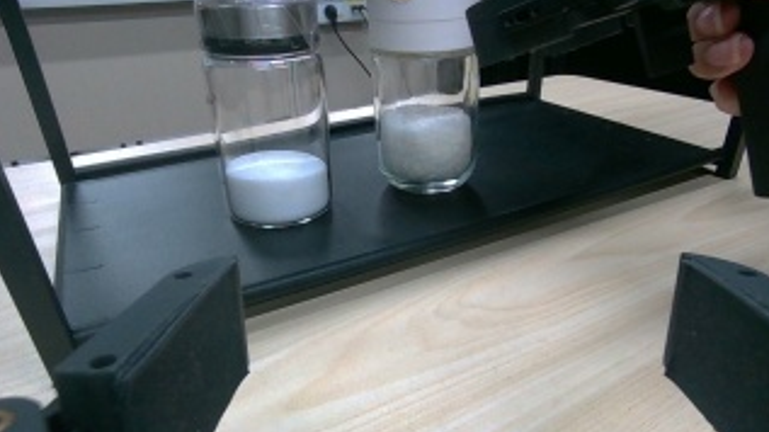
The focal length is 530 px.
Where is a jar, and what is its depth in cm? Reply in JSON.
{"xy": [255, 10], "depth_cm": 22.4}
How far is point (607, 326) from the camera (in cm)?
21.3
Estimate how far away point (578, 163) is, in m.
0.35
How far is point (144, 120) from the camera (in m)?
1.49
